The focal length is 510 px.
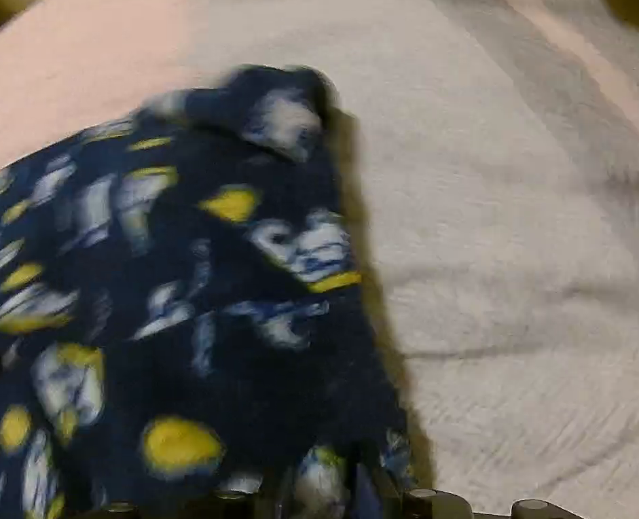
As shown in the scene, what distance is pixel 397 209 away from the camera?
223 mm

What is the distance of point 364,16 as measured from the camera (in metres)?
0.311

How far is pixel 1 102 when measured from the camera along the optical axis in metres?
0.513

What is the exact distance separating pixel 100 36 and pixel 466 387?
506mm

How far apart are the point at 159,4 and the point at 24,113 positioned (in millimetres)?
177

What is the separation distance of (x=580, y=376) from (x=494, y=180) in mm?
93

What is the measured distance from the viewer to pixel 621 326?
0.154 m

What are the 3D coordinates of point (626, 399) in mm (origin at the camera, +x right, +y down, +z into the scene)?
(103, 42, 141)

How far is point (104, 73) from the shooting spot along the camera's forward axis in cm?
41.2

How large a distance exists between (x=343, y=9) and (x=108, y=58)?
0.772 ft

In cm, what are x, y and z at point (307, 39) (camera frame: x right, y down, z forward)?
(-0.8, -14.9, 31.8)

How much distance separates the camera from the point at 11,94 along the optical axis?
1.663 feet

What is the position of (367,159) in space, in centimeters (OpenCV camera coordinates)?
(2.3, -5.0, 24.6)

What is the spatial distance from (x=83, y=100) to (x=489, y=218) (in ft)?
1.191

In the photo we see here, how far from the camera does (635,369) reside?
0.144 m

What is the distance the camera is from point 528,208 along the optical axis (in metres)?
0.196

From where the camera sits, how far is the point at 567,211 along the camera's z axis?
18.7 cm

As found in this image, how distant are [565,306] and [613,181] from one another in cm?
6.4
